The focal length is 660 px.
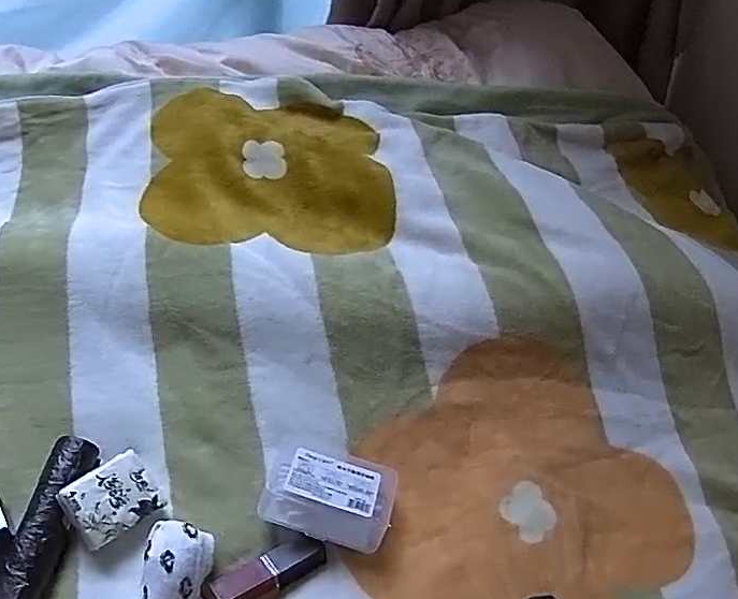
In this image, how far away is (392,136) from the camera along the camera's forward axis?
67.9cm

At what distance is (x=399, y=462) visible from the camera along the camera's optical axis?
19.03 inches

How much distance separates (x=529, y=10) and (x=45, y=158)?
0.690 m

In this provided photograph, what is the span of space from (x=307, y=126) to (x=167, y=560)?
0.475 meters

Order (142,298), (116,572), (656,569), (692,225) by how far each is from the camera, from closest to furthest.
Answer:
(116,572)
(656,569)
(142,298)
(692,225)

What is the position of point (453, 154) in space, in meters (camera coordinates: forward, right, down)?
(0.670, 0.091, -0.151)

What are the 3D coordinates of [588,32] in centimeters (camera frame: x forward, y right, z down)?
(86.0, 32.8, -38.7)

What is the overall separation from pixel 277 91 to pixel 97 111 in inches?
8.03

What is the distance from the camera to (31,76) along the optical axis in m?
0.683

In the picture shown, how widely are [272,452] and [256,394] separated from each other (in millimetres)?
48

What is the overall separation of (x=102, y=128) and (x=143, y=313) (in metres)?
0.278

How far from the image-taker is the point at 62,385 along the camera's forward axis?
0.478m

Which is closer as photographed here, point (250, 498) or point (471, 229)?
point (250, 498)

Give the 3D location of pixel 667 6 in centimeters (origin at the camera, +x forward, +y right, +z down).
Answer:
(90.8, 49.6, -47.8)

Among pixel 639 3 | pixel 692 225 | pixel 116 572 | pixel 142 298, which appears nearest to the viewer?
pixel 116 572

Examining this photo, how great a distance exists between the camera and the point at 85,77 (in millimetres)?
697

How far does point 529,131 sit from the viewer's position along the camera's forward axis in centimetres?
77.5

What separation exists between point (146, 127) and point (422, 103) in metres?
0.320

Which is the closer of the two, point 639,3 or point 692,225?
point 692,225

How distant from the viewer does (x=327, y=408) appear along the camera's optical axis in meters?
0.498

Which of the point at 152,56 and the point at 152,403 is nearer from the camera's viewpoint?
the point at 152,403

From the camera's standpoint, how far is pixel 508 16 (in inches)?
35.00

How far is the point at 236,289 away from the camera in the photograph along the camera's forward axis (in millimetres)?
529
